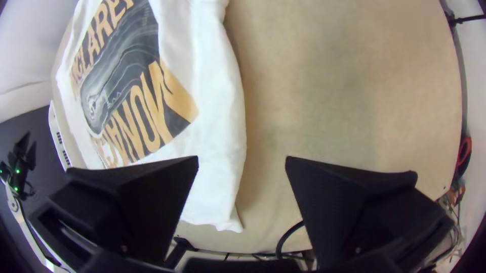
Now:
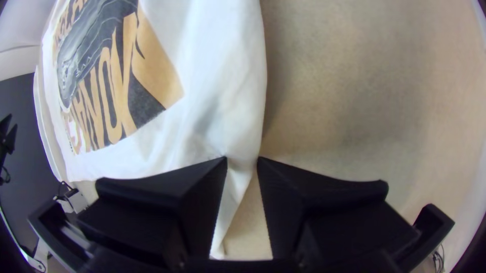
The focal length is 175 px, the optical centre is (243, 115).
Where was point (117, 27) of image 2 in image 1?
[144, 71]
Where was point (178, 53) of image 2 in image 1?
[193, 88]
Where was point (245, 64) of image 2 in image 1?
[233, 91]
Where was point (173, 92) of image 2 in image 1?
[193, 112]
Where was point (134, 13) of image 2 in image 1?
[157, 63]
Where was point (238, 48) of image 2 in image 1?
[227, 82]
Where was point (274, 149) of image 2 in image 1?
[259, 137]
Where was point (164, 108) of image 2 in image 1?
[189, 123]
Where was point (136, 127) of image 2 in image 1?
[172, 136]
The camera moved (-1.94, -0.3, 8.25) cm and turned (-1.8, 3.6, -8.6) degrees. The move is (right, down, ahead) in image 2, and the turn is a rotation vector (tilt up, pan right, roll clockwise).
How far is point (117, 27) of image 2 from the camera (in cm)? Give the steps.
Same point in image 1: (144, 71)
Lens distortion: too large to triangulate
Depth by eye ≈ 12.7 cm
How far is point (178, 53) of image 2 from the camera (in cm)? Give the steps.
Same point in image 1: (193, 88)
Lens distortion: too large to triangulate
Depth by eye ≈ 11.8 cm
